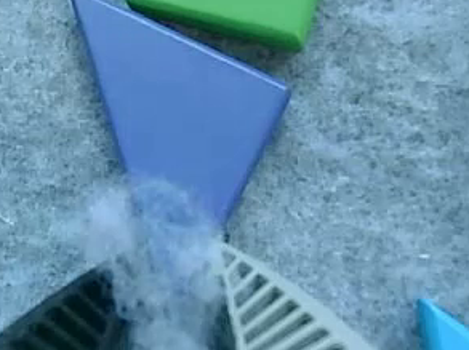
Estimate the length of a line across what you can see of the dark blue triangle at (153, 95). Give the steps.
True size ≈ 2.5 cm
Edges: (120, 159), (184, 38)
Size in the image = √((184 - 120)² + (159 - 38)²) = 137 px
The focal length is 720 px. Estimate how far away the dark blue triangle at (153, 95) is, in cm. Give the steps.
Distance from the camera = focal length × true size / size in the image = 720 × 2.5 / 137 = 13.1 cm
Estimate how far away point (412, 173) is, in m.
0.134
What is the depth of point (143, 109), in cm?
13.1
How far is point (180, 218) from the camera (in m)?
0.121
